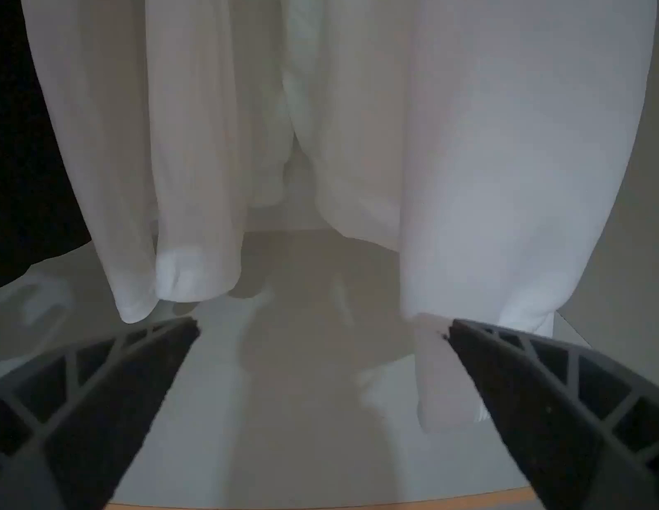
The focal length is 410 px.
### Could you figure out which of the point at (x=167, y=15) and the point at (x=94, y=267) is farther away?
The point at (x=94, y=267)

### Could you figure out which of the point at (x=167, y=435) and the point at (x=58, y=38) is farther away?
The point at (x=167, y=435)

### Could you figure out which of the point at (x=396, y=351) and the point at (x=86, y=449) is farther away?
The point at (x=396, y=351)

### I'd like the distance from the camera to the point at (x=97, y=125). (in meters)
Approximately 0.246 m

### In the actual world, the point at (x=94, y=267) is how far from the point at (x=167, y=435), in meters?
Approximately 0.393 m

### I need the actual distance from the point at (x=396, y=351) to the point at (x=86, y=449), not the on-screen one. (in meters)
Approximately 0.367 m

### What's the length of the vector from the point at (x=167, y=15) to the point at (x=58, y=38), in meters?
Approximately 0.067 m

